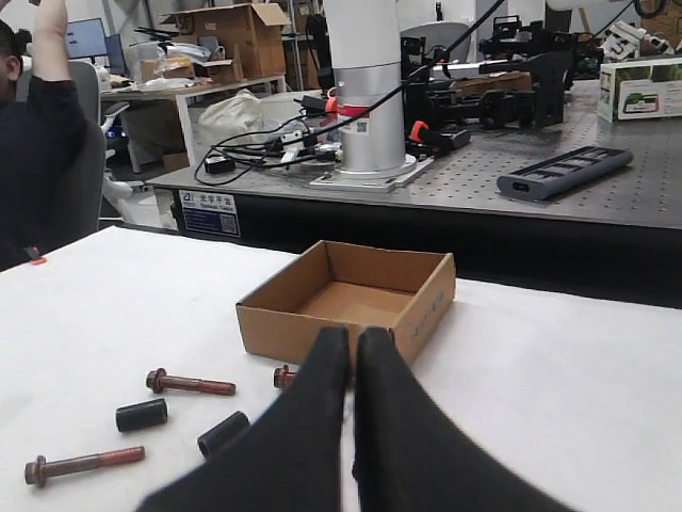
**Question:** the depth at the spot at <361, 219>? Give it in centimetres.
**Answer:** 68.7 centimetres

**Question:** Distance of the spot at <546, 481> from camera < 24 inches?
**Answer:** yes

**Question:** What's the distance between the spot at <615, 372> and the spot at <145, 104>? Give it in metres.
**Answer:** 3.926 metres

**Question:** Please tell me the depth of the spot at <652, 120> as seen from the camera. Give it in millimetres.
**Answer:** 928 millimetres

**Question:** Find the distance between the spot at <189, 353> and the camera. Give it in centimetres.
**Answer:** 48.8 centimetres

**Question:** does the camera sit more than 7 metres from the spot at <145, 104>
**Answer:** no

